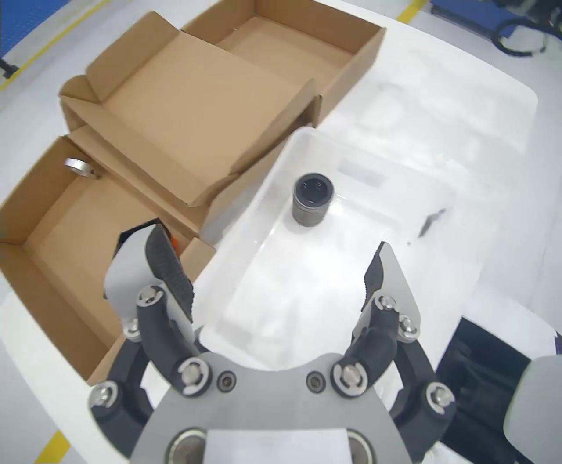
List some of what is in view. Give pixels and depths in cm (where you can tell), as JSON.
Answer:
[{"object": "black cylindrical bushing", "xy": [312, 199], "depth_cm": 25.8}, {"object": "silver ring", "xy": [78, 167]}]

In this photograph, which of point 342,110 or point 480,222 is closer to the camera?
point 480,222

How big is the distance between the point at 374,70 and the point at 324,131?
18.3 cm

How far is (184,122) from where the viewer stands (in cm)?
31.6

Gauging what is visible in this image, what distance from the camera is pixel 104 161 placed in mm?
296

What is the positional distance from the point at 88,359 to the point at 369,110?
56.6cm

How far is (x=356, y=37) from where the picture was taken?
0.376 metres

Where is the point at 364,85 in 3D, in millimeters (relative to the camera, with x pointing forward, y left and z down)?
(383, -173, -281)

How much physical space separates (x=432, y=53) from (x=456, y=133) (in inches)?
8.12

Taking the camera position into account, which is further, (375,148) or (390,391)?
(375,148)

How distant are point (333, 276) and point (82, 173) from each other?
443 mm

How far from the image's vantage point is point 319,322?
282 millimetres

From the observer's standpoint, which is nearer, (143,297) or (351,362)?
(351,362)

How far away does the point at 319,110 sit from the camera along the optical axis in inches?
12.70

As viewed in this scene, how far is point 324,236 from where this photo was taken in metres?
0.312

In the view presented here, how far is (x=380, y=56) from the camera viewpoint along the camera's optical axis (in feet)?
1.316

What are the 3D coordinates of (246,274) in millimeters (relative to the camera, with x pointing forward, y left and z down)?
(304, 36, 58)

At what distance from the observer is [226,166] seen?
0.293 m
